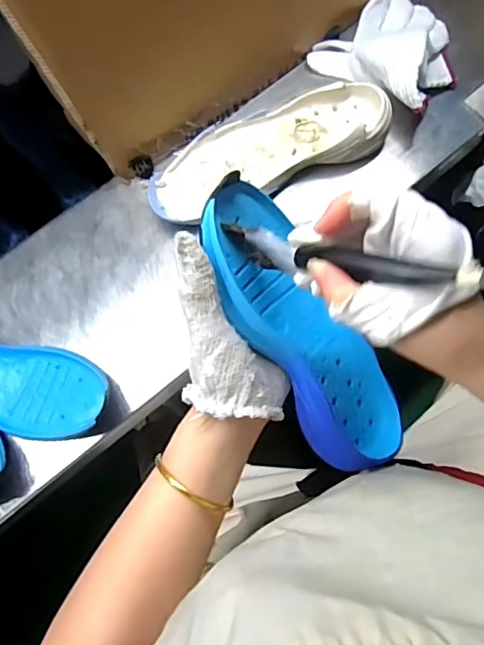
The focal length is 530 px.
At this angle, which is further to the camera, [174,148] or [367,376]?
[174,148]

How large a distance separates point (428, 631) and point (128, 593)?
195 mm

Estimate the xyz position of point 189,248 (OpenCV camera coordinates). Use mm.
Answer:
(-31, -45, 324)

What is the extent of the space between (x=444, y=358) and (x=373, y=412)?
0.456 ft

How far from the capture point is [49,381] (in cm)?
55.9

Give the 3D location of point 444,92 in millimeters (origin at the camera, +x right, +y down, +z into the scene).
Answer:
(249, -284, 627)

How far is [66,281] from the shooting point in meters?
0.603

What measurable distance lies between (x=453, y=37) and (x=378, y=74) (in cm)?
12.3

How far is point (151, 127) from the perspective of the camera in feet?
1.922

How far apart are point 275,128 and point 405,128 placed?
156 mm

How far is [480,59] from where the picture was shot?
62.7cm

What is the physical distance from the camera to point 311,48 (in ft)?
2.117

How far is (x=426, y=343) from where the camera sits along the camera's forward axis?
280 millimetres

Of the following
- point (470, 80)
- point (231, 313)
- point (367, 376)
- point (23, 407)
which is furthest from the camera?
point (470, 80)

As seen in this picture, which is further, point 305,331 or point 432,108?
point 432,108

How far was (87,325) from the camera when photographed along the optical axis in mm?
588

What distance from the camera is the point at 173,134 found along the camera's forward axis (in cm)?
61.5

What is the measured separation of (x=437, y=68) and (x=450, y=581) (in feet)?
1.943

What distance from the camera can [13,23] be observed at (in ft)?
1.355

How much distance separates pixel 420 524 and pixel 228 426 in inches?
5.21

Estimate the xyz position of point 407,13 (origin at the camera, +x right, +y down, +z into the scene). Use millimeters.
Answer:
(212, -396, 654)

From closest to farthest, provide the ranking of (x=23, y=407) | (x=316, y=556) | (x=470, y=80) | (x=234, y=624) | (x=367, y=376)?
(x=234, y=624) < (x=316, y=556) < (x=367, y=376) < (x=23, y=407) < (x=470, y=80)

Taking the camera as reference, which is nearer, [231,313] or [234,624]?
[234,624]
